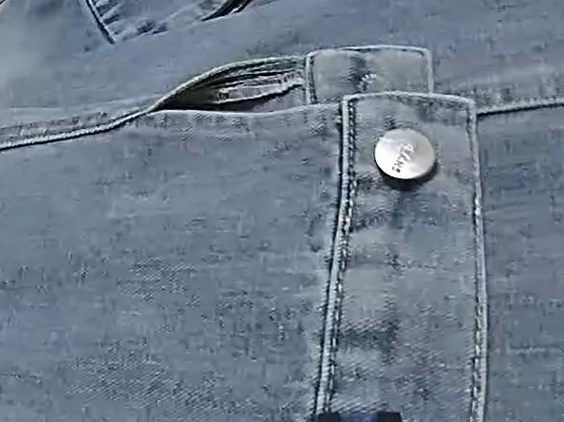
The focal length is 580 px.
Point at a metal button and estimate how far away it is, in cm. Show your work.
Position in the image: (404, 157)
Endpoints: (376, 165), (434, 146)
Size in pixels = √((434 − 376)² + (165 − 146)²) = 61 px
Physical size ≈ 1.7 cm
Depth = focal length × physical size / size in pixels = 580 × 1.7 / 61 = 16.2 cm
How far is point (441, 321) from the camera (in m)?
0.14
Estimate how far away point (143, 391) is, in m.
0.14
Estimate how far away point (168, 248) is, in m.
0.16
